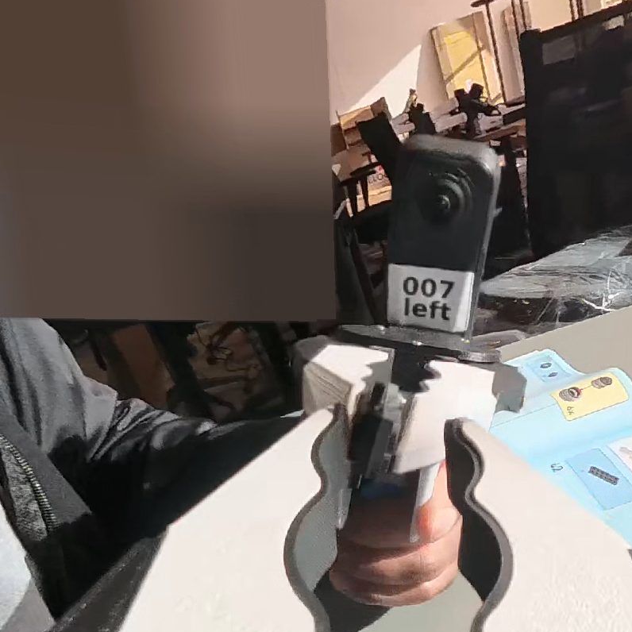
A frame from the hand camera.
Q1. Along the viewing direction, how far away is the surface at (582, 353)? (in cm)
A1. 49.9 cm

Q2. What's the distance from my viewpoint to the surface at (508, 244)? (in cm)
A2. 182.3 cm

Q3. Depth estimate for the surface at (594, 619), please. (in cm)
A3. 7.1 cm

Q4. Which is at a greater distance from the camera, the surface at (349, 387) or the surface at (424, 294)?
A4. the surface at (424, 294)

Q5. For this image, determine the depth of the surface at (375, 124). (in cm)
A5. 350.0 cm

